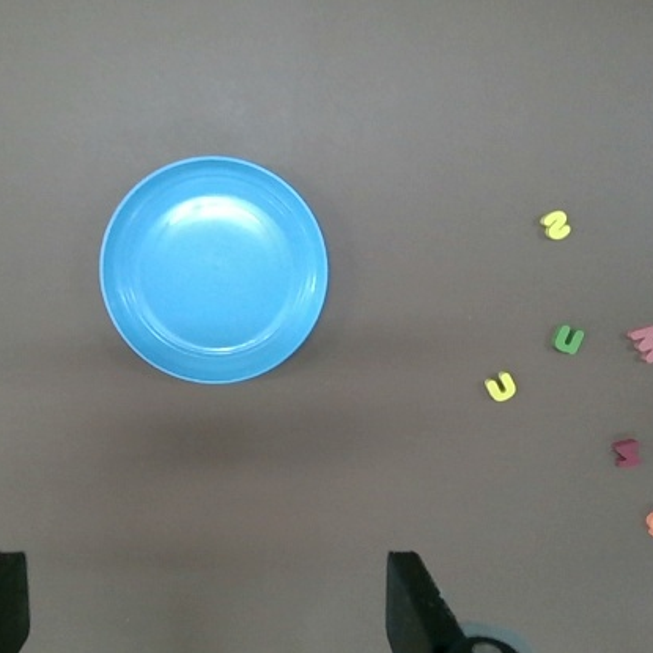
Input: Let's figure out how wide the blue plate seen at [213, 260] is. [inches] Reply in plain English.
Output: About 7.7 in, judging by the image.
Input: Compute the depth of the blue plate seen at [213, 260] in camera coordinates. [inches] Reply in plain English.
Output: Looks like 21.5 in.
